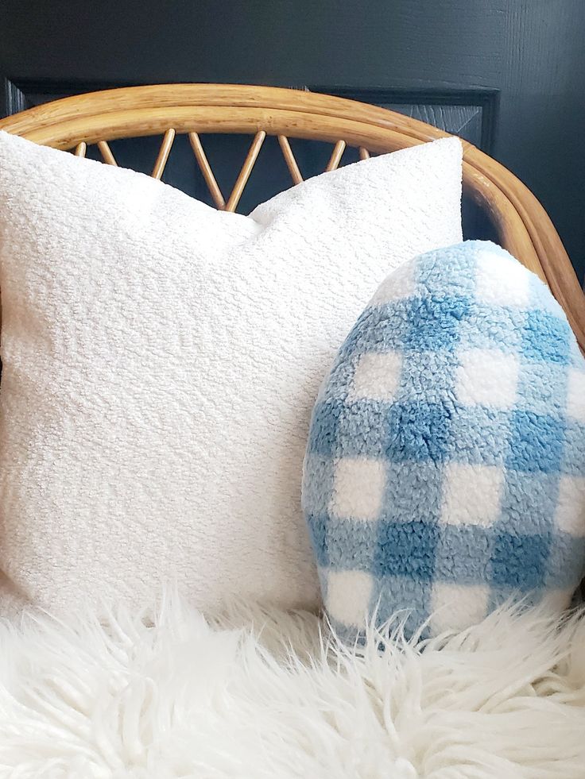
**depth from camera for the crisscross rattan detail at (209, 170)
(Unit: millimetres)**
It's 1127mm away.

